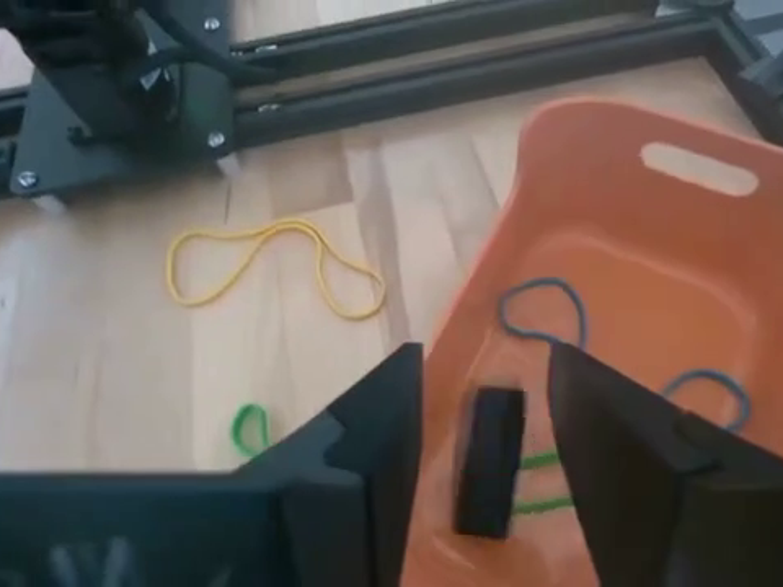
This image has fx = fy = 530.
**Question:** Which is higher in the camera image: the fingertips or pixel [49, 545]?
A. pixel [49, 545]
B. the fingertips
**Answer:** B

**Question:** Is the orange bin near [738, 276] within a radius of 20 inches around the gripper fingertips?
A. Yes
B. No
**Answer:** A

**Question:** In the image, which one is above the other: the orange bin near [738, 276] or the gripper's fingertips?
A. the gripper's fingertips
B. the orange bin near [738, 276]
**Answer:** B

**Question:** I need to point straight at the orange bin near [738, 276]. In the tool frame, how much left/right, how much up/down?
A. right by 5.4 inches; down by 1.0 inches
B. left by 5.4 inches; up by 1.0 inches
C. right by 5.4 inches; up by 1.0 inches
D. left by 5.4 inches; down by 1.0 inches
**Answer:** A

